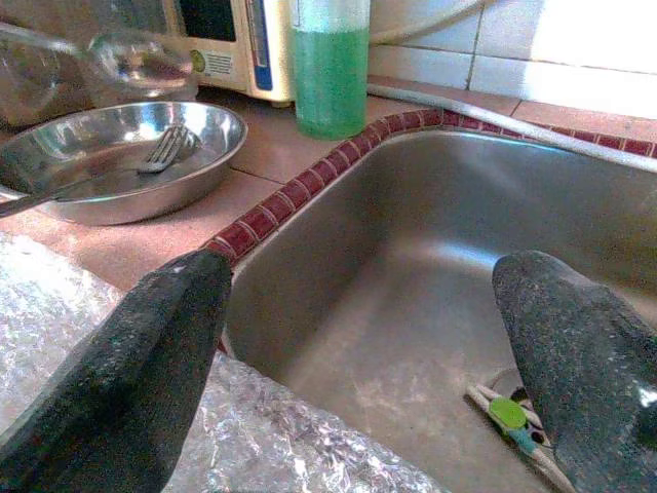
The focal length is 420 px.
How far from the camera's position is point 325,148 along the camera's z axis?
333 mm

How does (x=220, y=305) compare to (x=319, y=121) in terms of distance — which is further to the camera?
(x=319, y=121)

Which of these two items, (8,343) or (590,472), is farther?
(8,343)

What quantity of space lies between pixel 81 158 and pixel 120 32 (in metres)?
0.13

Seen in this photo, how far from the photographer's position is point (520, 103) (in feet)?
1.34

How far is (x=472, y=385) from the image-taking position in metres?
0.33

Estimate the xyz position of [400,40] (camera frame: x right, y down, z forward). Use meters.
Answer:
(0.081, -0.219, 0.449)

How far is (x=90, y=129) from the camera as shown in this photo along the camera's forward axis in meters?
0.30

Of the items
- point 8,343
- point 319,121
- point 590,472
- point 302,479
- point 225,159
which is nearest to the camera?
point 590,472

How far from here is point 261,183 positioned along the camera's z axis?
284mm

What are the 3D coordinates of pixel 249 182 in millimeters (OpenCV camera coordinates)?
(-53, -40, 284)

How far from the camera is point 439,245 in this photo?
1.420 feet

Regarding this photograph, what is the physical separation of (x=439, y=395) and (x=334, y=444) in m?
0.24

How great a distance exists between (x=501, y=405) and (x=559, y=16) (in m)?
0.34

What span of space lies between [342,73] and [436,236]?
20.0cm

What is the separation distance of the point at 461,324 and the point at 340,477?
11.57 inches

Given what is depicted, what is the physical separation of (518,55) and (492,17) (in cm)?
4.5

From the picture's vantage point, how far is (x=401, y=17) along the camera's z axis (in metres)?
0.44

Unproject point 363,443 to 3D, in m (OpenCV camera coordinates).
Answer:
(0.011, 0.059, 0.119)

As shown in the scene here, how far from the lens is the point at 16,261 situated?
19.1 centimetres

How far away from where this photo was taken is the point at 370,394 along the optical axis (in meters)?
0.33

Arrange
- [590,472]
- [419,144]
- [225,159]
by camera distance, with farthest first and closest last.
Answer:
[419,144] > [225,159] > [590,472]

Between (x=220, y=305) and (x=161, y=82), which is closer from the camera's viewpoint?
(x=220, y=305)
